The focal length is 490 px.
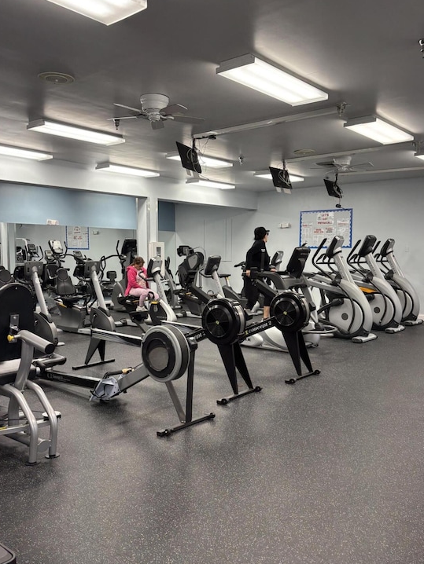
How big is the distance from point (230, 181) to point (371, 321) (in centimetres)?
456

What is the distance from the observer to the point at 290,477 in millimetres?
2918

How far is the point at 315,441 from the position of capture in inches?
137

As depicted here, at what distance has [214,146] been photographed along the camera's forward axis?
23.3 ft

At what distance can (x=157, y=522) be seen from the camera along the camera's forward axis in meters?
2.42

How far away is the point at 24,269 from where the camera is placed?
7.11m

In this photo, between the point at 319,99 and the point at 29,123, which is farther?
the point at 29,123

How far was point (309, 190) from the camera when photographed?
442 inches

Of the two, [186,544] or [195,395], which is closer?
[186,544]

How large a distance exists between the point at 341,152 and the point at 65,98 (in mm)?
4043

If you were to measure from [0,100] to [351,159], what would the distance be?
509 centimetres

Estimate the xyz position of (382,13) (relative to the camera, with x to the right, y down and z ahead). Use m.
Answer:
(1.08, -1.69, 3.13)

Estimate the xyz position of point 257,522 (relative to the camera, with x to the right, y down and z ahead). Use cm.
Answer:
(23, 123, 243)

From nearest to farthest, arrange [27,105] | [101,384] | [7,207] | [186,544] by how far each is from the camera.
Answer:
[186,544] → [101,384] → [27,105] → [7,207]

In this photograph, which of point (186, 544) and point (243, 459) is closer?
point (186, 544)

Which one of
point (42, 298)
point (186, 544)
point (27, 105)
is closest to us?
point (186, 544)

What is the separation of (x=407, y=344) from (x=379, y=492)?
4.89 metres

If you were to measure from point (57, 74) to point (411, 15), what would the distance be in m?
2.82

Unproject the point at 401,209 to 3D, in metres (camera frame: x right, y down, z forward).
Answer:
(3.86, -1.48, 9.93)

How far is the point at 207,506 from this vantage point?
2.59m

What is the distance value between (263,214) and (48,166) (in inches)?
220

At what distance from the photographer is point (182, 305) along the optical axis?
10.5 meters

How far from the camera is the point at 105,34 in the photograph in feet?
11.3
